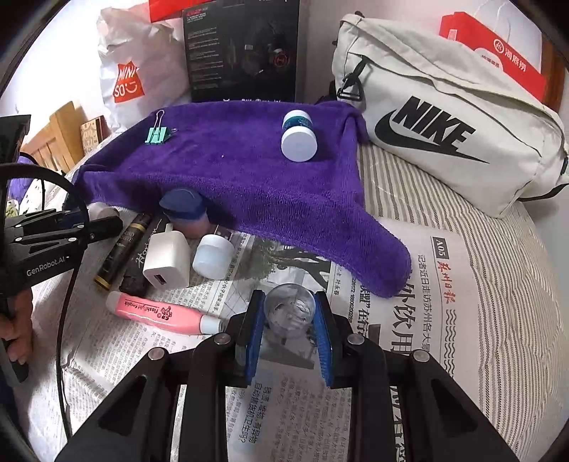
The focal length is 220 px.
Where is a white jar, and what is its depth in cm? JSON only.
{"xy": [212, 256], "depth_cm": 12.4}
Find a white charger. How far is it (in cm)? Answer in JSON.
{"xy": [165, 263], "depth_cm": 11.2}
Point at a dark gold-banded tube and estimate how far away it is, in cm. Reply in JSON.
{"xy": [121, 249], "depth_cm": 13.6}
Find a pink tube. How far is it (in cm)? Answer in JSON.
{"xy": [163, 313], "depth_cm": 10.7}
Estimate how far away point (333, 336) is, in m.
0.08
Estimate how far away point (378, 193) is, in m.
0.20
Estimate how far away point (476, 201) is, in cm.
19.4
